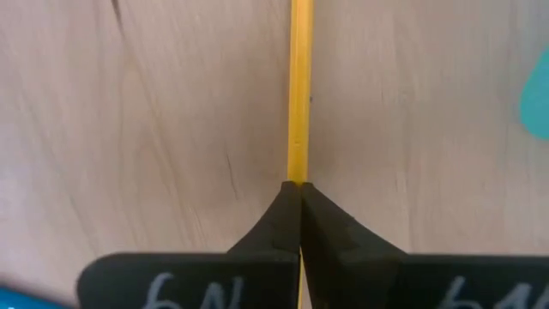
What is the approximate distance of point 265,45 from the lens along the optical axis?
10.2 cm

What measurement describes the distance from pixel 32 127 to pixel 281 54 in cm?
9.7

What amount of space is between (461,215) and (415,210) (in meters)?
0.02

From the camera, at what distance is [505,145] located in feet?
0.39

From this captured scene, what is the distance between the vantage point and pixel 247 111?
108 mm

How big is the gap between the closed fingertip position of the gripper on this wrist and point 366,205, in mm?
34

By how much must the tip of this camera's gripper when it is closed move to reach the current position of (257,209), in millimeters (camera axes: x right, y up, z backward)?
(-17, -5, -11)

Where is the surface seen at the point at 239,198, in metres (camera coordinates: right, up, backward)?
(-0.014, -0.018, -0.118)

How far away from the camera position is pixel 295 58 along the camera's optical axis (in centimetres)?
10.1

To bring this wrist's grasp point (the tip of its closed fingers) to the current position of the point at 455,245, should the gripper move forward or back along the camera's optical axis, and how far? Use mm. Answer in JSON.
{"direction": "forward", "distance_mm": 23}

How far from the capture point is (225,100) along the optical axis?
0.11 meters

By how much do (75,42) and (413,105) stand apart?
0.420 feet

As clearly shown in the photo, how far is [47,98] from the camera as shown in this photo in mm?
102

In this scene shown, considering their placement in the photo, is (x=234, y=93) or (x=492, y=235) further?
(x=492, y=235)

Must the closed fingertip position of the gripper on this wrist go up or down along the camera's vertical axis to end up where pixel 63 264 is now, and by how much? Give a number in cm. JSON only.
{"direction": "down", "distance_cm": 2.9}

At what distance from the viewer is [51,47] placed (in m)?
0.10

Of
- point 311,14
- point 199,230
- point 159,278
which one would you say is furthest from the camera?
point 199,230

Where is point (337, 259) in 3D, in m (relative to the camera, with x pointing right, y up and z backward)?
(0.014, -0.023, -0.062)

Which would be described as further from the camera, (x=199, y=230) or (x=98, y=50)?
(x=199, y=230)

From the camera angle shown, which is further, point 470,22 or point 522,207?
point 522,207

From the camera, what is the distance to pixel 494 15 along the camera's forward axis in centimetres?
10.5

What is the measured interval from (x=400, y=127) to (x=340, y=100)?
0.03m

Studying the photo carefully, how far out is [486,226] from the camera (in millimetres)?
130

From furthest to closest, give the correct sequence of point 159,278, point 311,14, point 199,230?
point 199,230 > point 311,14 > point 159,278

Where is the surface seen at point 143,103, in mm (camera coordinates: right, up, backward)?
(-48, 19, -105)

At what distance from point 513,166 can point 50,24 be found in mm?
191

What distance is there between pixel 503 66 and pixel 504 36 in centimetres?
1.1
